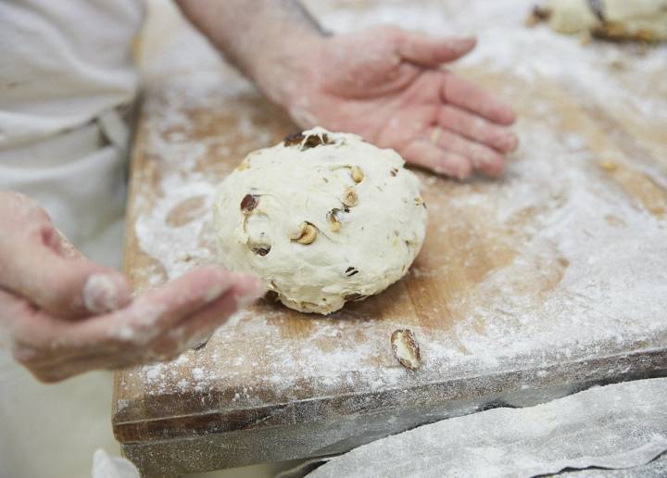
(1) Please tell me the depth of the point at x=433, y=336 as seen from the camera.
Solution: About 27.9 in.
(2) Is the distance from the camera to the point at x=342, y=336 smaller than the distance from the camera to the point at x=660, y=84?
Solution: Yes.
(3) What is the true 3D distance from the point at x=342, y=336 to the raw bread dough at x=321, y=219?
Solution: About 3.7 in.
(4) Distance of the raw bread dough at x=321, y=219 from the lens?
Solution: About 27.7 in.
(5) Tell me the distance from the camera to the point at x=626, y=387.
Solution: About 27.2 in.
(6) Straight-line distance, the point at x=433, y=336 to the point at x=660, y=84?
Solution: About 19.3 in.
